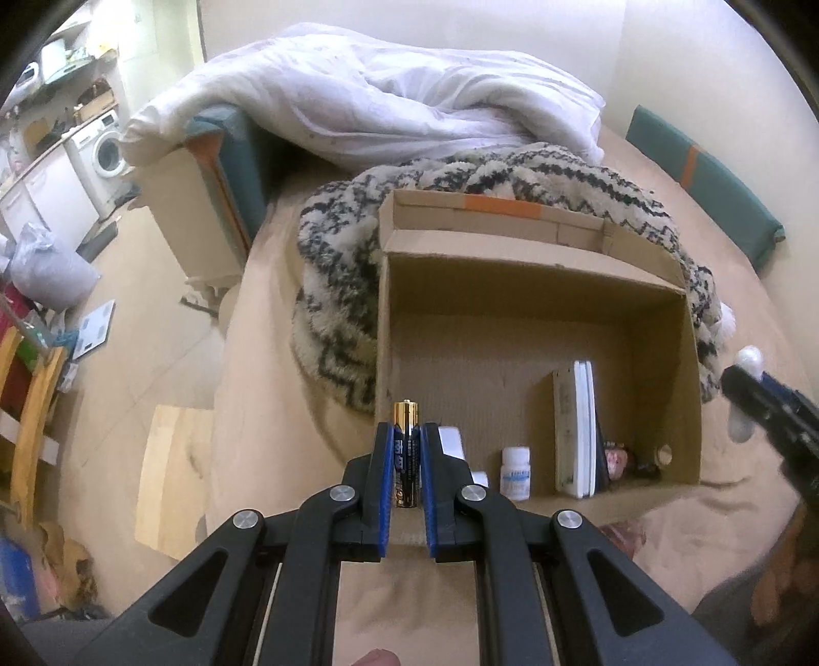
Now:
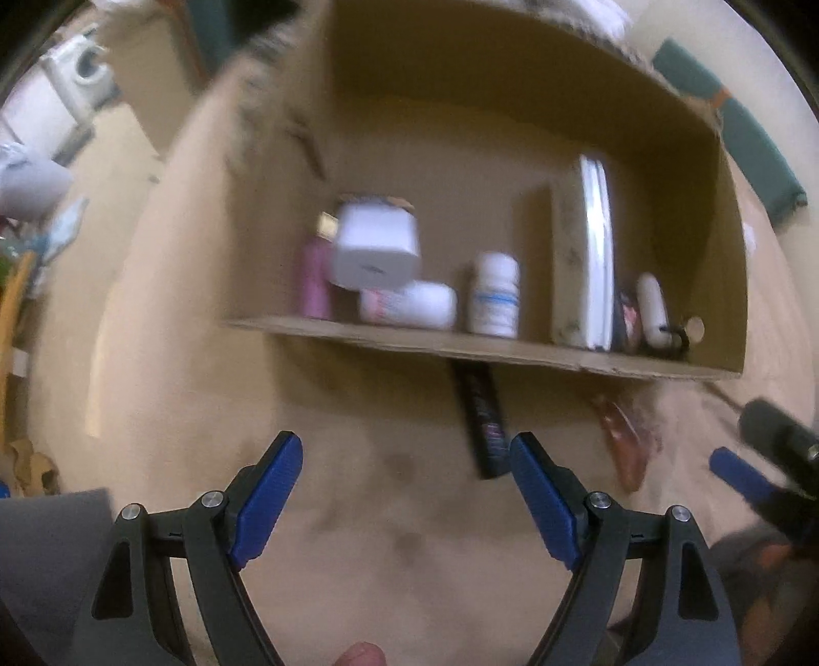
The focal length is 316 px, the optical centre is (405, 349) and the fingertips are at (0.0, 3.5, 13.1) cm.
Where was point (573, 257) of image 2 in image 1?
[568, 434]
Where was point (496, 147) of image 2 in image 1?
[511, 351]
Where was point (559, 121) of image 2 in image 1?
[558, 314]
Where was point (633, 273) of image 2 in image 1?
[615, 421]
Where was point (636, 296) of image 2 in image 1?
[618, 440]
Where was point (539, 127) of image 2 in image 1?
[543, 320]
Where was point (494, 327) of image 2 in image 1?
[516, 495]
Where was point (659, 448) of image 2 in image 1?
[643, 541]
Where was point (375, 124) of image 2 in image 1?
[422, 343]
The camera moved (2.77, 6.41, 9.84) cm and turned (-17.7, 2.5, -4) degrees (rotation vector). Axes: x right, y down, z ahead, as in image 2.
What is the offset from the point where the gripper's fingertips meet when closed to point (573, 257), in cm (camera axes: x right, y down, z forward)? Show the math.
Match in image 1: (568, 434)
Lens distortion: too large to triangulate
Depth ≈ 17.2 cm
Right of the camera ≈ 10.4 cm
Down from the camera ≈ -5.7 cm
From the fingertips = (right, down, depth) - fingertips = (10.4, -5.7, 17.2) - (0.0, 3.5, 13.1) = (10.4, -9.2, 4.1) cm
Is that point where the fingertips would close? no
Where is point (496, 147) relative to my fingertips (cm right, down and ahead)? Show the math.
Match in image 1: (511, 351)
Lens distortion: too large to triangulate
Depth ≈ 19.0 cm
Right of the camera ≈ 6.6 cm
Down from the camera ≈ -14.7 cm
From the fingertips = (right, down, depth) - fingertips = (6.6, -14.7, 19.0) - (0.0, 3.5, 13.1) = (6.6, -18.2, 5.9) cm
Is that point where the fingertips would close? no
